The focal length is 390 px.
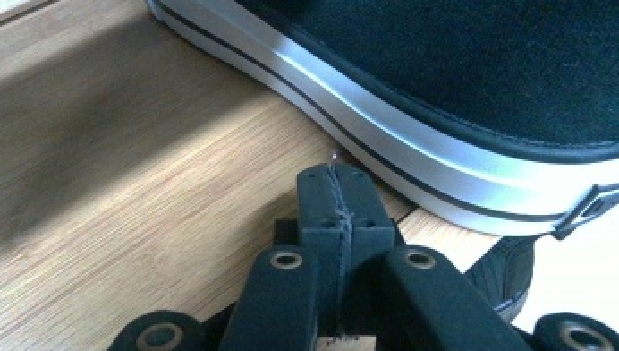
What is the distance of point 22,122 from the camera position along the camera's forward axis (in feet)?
0.452

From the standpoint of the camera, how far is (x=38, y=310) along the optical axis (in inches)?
3.94

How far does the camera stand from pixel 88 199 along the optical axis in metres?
0.119

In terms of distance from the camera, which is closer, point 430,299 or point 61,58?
point 430,299

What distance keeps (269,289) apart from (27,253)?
0.090 m

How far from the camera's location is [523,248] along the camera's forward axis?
0.209m

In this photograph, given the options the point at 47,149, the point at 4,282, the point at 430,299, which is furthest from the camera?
the point at 47,149

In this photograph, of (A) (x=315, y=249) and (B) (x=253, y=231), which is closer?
(A) (x=315, y=249)

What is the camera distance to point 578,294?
0.906 ft

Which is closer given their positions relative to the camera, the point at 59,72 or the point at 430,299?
the point at 430,299

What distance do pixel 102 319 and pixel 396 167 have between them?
0.092 m

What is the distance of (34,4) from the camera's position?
0.574ft

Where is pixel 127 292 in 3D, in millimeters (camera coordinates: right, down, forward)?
(-49, 32, 102)

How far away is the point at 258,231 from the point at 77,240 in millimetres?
54

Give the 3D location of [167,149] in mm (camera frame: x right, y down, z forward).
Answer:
(-48, -9, 129)

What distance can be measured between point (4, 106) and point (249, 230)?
111 mm

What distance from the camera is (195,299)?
0.331 ft

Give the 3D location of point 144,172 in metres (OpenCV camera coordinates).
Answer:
(-0.054, -0.001, 0.124)

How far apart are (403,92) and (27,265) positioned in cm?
11.9

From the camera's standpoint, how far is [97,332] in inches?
3.80

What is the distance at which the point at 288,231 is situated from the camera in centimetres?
8.5

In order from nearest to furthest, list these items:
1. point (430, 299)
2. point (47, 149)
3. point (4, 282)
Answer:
point (430, 299)
point (4, 282)
point (47, 149)

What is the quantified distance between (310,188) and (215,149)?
0.051 m
